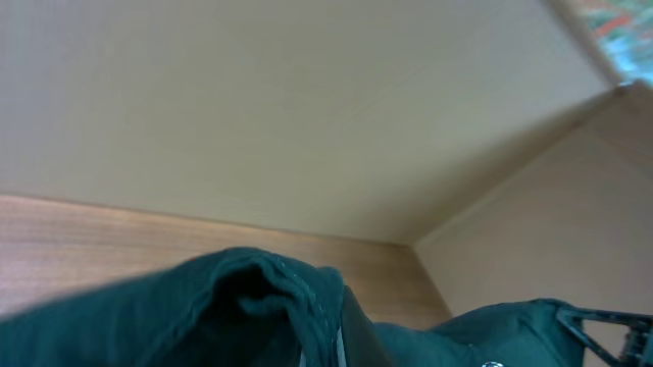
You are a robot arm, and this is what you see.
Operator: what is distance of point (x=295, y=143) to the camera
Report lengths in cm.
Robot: 67.0 cm.
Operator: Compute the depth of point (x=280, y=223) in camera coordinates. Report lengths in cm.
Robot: 86.2 cm.
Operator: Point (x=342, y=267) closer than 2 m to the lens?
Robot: Yes.
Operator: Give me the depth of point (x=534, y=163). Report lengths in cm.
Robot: 91.0 cm.
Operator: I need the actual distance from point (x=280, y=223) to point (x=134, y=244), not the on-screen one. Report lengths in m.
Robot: 0.334 m.
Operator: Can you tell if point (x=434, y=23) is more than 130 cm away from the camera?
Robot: No.
